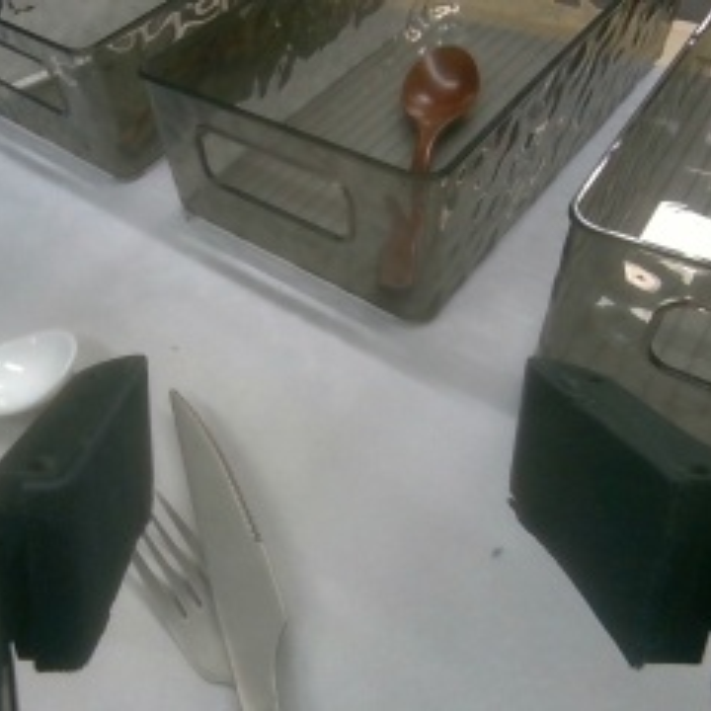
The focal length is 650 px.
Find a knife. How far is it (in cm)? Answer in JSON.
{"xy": [247, 602], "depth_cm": 19.7}
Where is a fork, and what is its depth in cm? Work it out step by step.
Position in the image: (176, 596)
Edge pixels: (146, 600), (209, 584)
Size in pixels = sqrt((209 - 146)^2 + (600 - 584)^2) = 65 px
Real size: about 2.2 cm
Depth = focal length * real size / size in pixels = 650 * 2.2 / 65 = 22.0 cm
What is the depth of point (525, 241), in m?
0.29
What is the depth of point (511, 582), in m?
0.20
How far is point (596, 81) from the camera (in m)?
0.29
